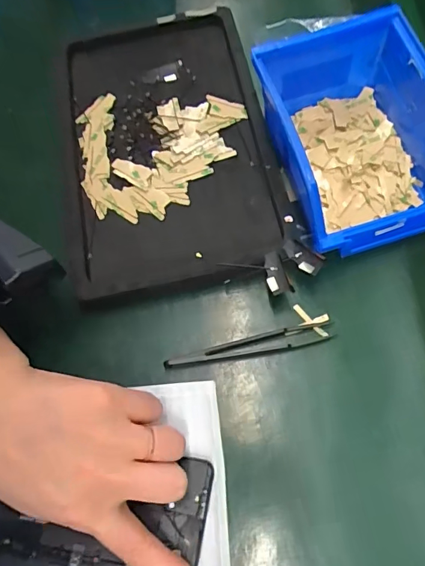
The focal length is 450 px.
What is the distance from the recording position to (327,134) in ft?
1.099

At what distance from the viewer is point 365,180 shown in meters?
0.315

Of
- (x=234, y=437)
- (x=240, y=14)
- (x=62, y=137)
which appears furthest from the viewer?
(x=240, y=14)

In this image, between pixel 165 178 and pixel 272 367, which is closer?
pixel 272 367

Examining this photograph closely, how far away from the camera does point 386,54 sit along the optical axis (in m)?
0.321

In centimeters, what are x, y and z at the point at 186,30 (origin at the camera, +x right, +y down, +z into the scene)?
(-2.5, -23.7, 41.7)

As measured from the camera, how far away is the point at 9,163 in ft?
1.330

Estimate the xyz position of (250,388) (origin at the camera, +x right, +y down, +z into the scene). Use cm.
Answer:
(2.4, 6.7, 28.5)

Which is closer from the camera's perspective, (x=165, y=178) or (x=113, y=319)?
(x=113, y=319)

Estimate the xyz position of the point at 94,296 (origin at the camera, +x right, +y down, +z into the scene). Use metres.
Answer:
(-0.078, 0.009, 0.300)

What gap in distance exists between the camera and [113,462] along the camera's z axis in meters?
0.230

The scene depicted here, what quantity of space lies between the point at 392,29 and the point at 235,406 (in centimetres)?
27.3

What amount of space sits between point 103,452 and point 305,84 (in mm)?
284

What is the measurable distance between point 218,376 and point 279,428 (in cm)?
5.0

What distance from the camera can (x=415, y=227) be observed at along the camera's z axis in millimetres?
292

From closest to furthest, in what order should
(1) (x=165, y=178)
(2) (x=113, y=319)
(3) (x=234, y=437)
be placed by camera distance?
1. (3) (x=234, y=437)
2. (2) (x=113, y=319)
3. (1) (x=165, y=178)

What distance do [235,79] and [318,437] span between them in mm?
289

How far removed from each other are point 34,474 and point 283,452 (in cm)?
14.1

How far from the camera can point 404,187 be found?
1.034 feet

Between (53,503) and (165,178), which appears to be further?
(165,178)

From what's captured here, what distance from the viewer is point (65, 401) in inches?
9.06

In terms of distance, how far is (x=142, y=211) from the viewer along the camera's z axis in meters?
0.332

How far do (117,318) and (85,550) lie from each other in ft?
0.452
